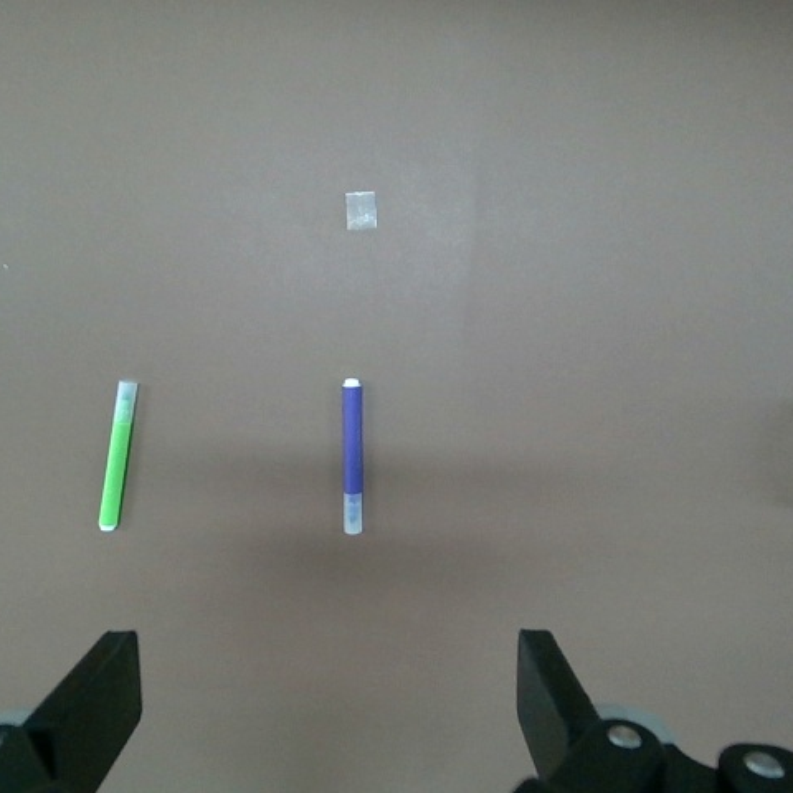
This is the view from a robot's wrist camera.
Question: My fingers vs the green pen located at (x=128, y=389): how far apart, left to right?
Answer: 8 in left

